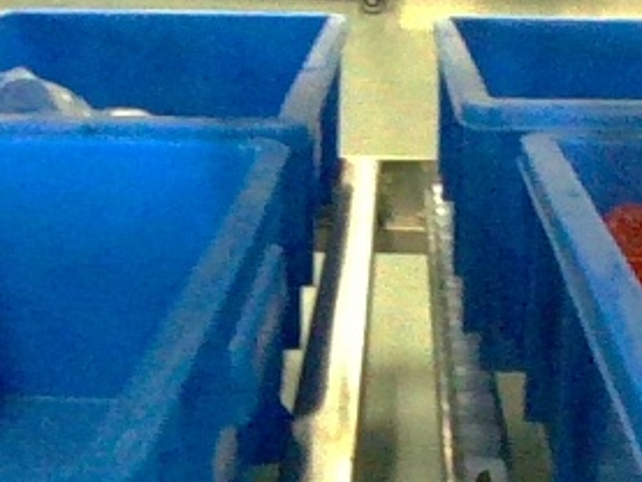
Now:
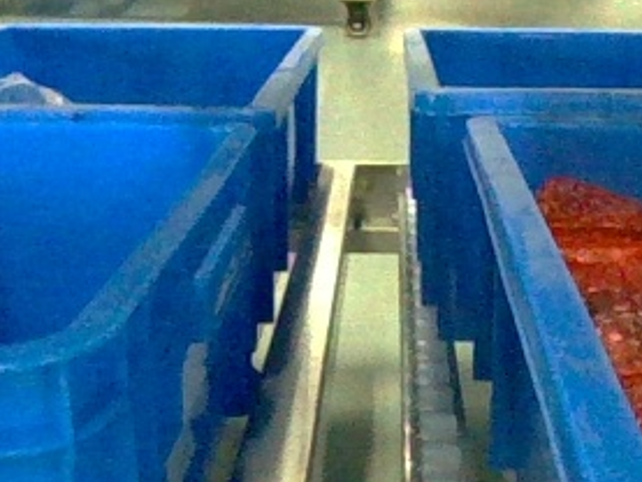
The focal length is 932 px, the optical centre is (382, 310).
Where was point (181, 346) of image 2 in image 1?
[213, 432]
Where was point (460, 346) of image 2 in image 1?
[505, 377]
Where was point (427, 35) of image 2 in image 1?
[460, 25]
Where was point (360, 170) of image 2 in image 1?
[385, 166]
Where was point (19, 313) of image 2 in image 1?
[25, 342]
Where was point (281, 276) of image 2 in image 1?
[308, 293]
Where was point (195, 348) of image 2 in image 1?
[228, 431]
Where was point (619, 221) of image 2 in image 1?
out of view
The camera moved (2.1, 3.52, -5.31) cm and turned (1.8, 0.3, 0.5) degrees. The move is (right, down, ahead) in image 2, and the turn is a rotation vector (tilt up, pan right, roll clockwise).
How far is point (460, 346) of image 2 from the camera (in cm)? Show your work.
Match in image 1: (505, 377)
Lens distortion: small
Without the rotation = (505, 377) rotated by (-1.8, -0.3, -0.5) degrees = (501, 405)
Disparity in y = 405 - 346 = 59 px
Pixels from centre = 405 - 310 = 95 px
Depth = (focal length * move down - pixels from centre * move ahead) / disparity = (932 * 3.52 - 95 * (-5.31)) / 59 = (3280.64 - (-504.45)) / 59 = 3785.09 / 59 = 64.2 cm
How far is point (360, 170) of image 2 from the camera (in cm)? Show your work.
Match in image 1: (385, 166)
Lens distortion: small
Without the rotation = (385, 166) rotated by (-1.8, -0.3, -0.5) degrees = (379, 196)
Disparity in y = 196 - 170 = 26 px
Pixels from centre = 196 - 310 = -114 px
Depth = (focal length * move down - pixels from centre * move ahead) / disparity = (932 * 3.52 - (-114) * (-5.31)) / 26 = (3280.64 - 605.34) / 26 = 2675.3 / 26 = 102.9 cm
